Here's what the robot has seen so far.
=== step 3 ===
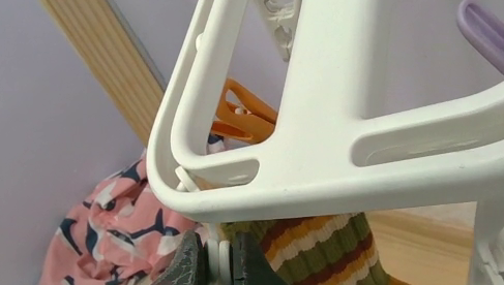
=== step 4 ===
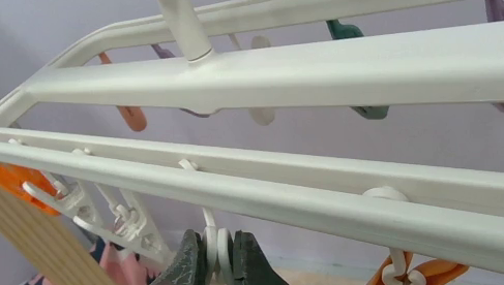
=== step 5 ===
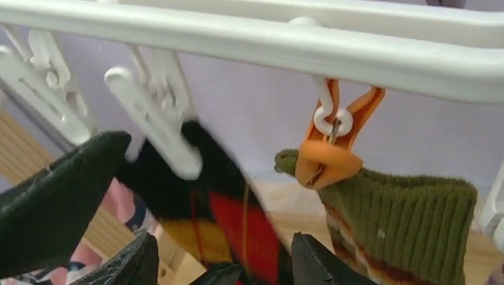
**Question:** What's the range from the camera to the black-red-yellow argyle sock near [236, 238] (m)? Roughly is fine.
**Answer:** around 0.20 meters

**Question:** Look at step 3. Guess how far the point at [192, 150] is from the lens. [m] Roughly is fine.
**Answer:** around 0.15 meters

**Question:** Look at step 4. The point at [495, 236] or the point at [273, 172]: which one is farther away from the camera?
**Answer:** the point at [273, 172]

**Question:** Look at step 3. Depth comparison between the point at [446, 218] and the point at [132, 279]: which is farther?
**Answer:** the point at [132, 279]

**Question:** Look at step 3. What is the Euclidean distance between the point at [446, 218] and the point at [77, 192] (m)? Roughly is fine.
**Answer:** around 0.64 meters

